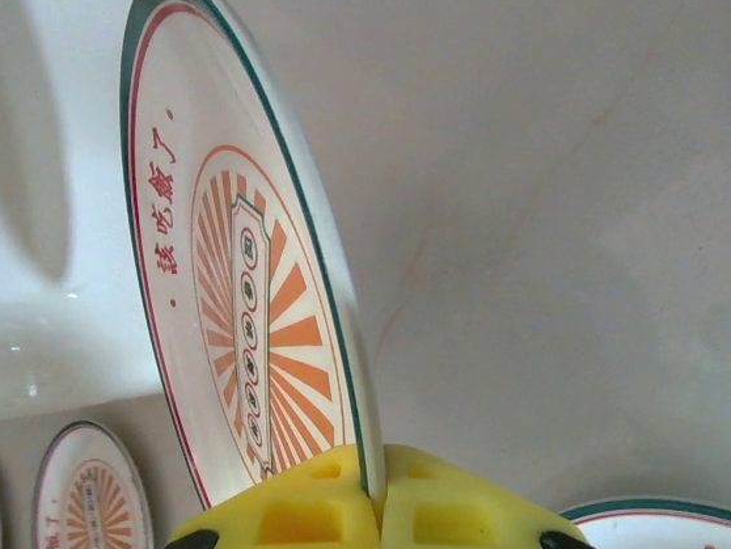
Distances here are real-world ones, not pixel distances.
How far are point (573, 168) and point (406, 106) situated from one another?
98mm

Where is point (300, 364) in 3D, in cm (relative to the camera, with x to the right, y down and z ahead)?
(-1.5, 2.1, 12.1)

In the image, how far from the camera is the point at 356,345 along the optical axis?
0.235ft

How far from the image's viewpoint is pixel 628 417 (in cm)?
20.1

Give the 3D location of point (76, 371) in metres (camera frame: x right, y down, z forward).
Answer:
(-0.162, 0.055, 0.288)

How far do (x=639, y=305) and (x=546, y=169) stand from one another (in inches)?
2.81

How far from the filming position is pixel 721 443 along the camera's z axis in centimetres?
18.3

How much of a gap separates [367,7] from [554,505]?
28.0 cm

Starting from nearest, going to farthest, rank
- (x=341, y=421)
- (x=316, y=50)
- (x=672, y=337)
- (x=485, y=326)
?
(x=341, y=421)
(x=672, y=337)
(x=485, y=326)
(x=316, y=50)

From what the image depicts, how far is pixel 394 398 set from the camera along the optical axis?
0.868 ft

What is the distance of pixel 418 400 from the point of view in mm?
257

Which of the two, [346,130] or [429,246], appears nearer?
[429,246]

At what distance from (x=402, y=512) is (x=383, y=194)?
227 millimetres

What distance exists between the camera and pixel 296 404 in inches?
5.03

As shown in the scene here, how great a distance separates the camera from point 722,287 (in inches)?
7.38

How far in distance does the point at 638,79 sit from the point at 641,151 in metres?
0.030

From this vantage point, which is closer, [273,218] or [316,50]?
[273,218]

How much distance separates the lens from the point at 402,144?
277mm

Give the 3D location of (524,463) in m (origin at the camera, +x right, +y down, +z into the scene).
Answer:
(0.070, 0.083, 0.223)

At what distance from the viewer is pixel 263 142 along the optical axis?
11.3 centimetres

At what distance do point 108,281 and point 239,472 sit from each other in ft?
0.569

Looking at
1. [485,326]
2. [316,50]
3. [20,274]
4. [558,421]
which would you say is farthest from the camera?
[316,50]

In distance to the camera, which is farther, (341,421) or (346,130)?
(346,130)
